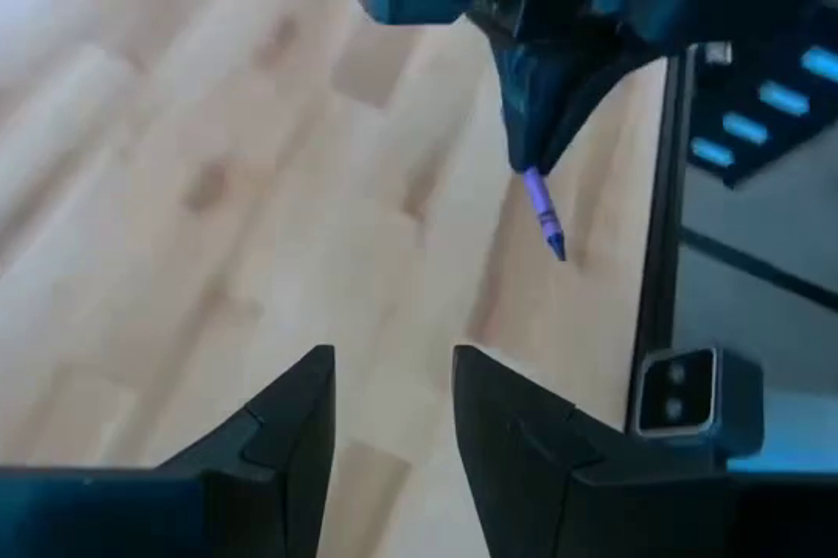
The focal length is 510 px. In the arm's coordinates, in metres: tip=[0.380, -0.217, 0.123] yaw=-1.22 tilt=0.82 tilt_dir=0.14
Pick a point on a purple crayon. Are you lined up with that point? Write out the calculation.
Purple crayon: at (538, 191)
Going straight down, the gripper lands at: (314, 449)
Offset right in the picture ≈ 0.097 m
Offset up in the picture ≈ 0.114 m
Picture right, in the arm's axes = (cos(yaw), sin(yaw)) = (cos(-1.22), sin(-1.22)) = (0.344, -0.939)
Picture up, in the arm's axes = (-sin(yaw), cos(yaw)) = (0.939, 0.344)
Move = offset right × picture right + offset up × picture up = 0.097 × (0.344, -0.939) + 0.114 × (0.939, 0.344) = (0.140, -0.052) m
New position = tip + move = (0.380, -0.217) + (0.140, -0.052) = (0.520, -0.269) m
Distance to move = √(0.140² + (-0.052)²) = 0.149 m
Lined up (within 0.02 m)? 0.149 ≥ 0.02, so no
